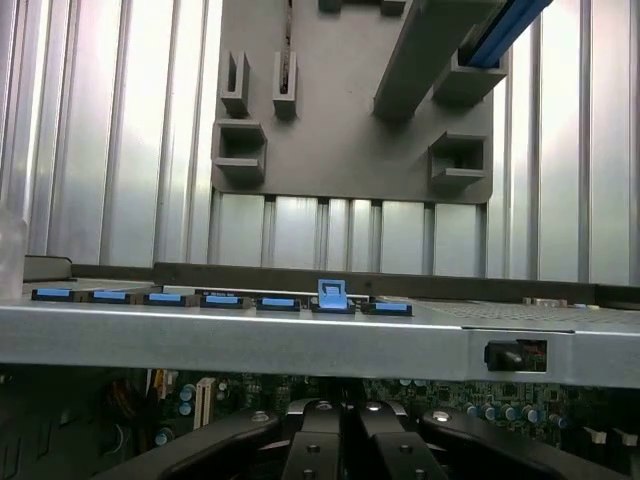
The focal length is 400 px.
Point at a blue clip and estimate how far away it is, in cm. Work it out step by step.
Position in the image: (332, 290)
Endpoints: (318, 294), (346, 294)
Span in the image = 346 - 318 = 28 px
Real span ≈ 1.1 cm
Distance = focal length * real span / span in the image = 400 * 1.1 / 28 = 15.7 cm
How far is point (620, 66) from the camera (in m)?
0.308
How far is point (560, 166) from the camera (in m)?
0.301
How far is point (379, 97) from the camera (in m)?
0.272
